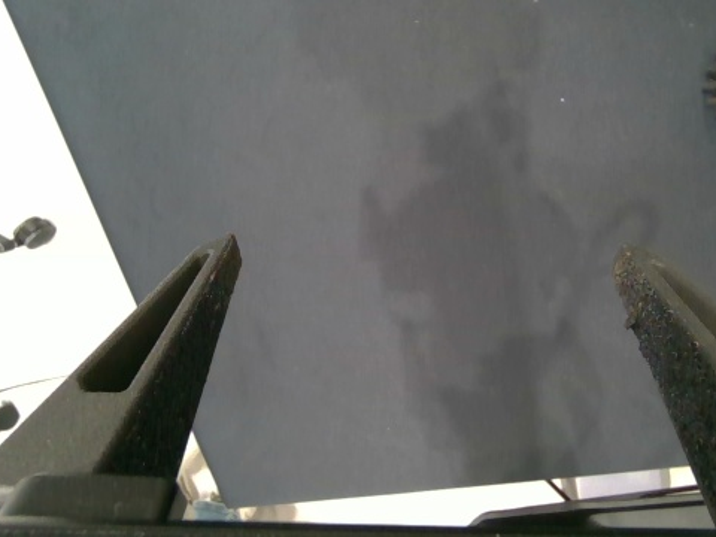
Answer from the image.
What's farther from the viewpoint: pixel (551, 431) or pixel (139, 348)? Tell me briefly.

Pixel (551, 431) is further away.

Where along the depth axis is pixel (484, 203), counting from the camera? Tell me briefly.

29.0 centimetres.

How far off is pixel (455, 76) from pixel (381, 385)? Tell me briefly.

It's about 21.0 centimetres.

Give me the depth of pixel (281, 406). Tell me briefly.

Its depth is about 37.0 centimetres.

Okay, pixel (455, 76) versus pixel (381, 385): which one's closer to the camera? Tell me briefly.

Should be pixel (455, 76).

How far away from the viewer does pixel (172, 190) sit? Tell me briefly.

I'd estimate 33.1 centimetres.

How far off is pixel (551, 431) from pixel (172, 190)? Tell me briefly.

Straight line: 30.7 centimetres.

